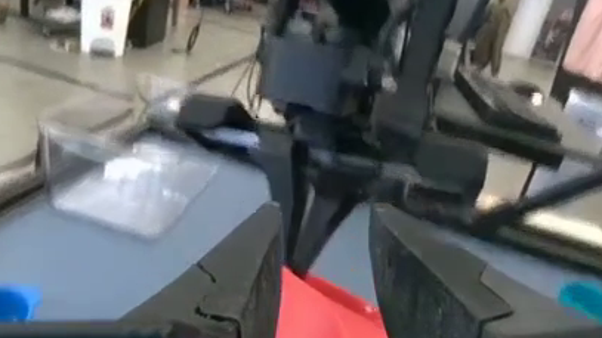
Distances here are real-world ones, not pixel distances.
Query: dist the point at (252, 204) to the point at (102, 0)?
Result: around 3.7 metres
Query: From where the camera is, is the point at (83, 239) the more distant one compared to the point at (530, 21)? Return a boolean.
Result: false
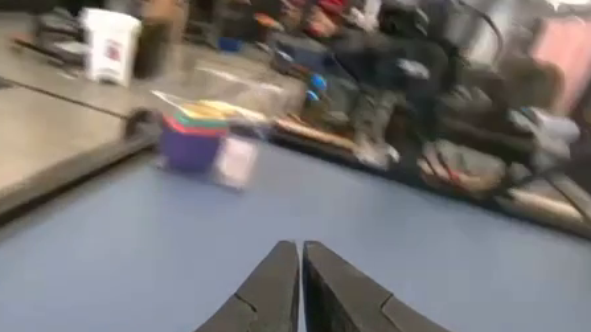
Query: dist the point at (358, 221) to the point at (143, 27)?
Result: around 4.4 metres
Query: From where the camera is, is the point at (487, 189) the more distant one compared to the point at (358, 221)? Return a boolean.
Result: true
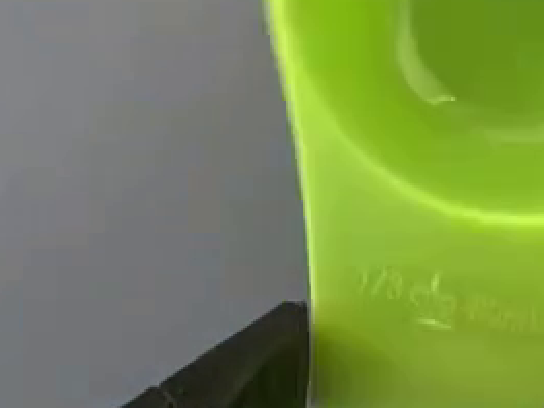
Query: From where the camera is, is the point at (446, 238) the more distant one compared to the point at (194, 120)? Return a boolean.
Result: false
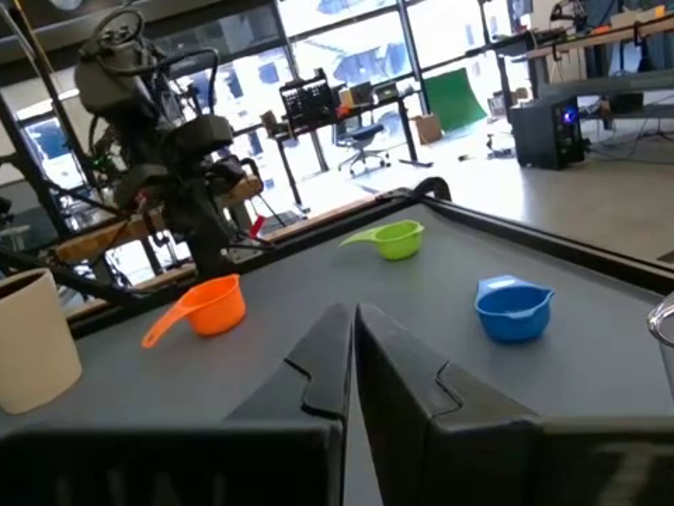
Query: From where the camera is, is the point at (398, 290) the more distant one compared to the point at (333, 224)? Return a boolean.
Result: false
